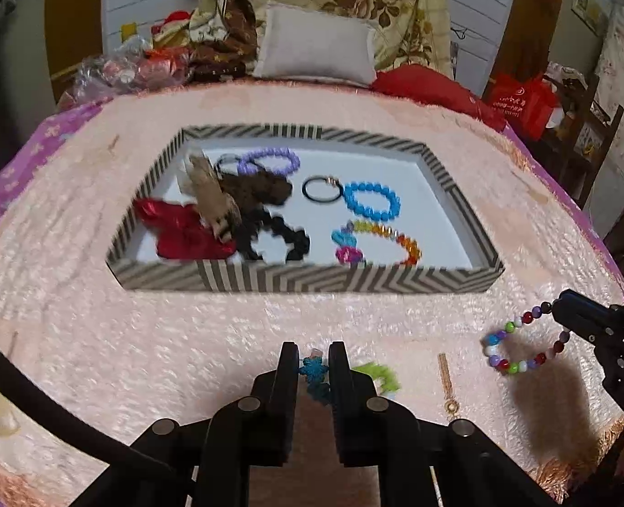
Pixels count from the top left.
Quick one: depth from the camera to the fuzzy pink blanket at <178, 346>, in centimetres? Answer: 17.1 centimeters.
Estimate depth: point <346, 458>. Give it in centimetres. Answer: 6.1 centimeters.
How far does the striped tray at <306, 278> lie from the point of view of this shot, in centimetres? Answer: 19.3 centimeters.
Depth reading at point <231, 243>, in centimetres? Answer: 21.6 centimeters.
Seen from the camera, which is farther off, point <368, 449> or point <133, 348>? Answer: Point <133, 348>.
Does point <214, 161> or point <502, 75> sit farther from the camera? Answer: Point <502, 75>.
